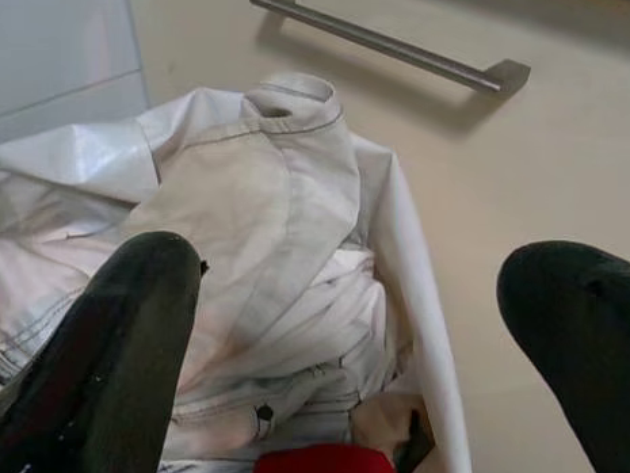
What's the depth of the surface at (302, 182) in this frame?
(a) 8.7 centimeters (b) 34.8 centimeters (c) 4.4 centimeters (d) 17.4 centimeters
b
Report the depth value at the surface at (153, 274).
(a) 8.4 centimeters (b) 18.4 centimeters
a
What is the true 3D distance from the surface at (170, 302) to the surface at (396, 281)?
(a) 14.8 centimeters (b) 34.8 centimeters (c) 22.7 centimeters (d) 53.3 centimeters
c
